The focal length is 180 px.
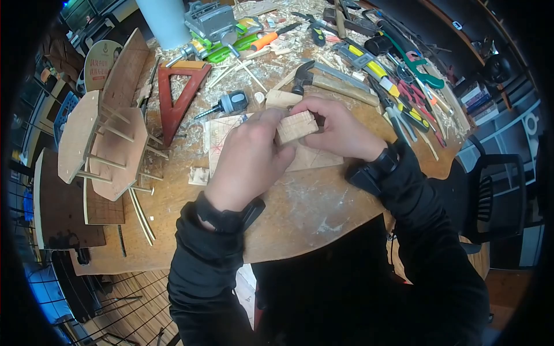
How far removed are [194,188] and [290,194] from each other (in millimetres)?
168

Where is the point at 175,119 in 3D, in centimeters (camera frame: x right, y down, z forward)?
(-20.4, -11.0, 29.8)

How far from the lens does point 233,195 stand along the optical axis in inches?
7.65

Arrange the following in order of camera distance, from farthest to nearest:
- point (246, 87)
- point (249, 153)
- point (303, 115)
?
point (246, 87), point (303, 115), point (249, 153)

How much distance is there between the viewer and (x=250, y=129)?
0.649ft

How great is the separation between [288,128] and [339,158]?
0.350ft

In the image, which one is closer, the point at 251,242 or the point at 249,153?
the point at 249,153

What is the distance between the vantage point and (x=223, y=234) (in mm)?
202

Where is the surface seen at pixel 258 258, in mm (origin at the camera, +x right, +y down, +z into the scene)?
(-34, 138, 272)

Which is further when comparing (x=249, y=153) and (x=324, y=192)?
(x=324, y=192)

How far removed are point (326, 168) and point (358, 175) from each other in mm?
61

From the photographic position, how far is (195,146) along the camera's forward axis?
30.1cm

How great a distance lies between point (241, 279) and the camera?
909mm

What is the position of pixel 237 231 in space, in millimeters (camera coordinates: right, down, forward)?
(-53, 74, 220)

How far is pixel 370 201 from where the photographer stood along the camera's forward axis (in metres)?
0.295

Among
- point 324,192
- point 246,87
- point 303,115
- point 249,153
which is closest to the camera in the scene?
point 249,153

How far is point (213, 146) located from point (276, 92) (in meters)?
0.145

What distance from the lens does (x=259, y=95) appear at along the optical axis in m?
0.307

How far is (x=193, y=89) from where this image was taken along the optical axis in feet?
1.002

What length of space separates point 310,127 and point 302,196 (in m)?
0.113

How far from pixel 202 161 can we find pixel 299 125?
0.587 ft

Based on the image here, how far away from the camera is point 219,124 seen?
299mm
